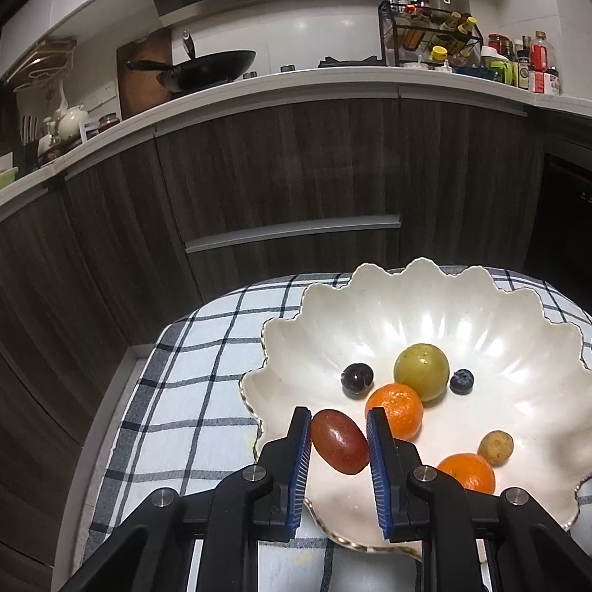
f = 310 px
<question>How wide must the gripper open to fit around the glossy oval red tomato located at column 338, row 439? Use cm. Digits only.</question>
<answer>1.8</answer>
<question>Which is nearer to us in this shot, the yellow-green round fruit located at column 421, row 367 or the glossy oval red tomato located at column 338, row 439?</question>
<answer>glossy oval red tomato</answer>
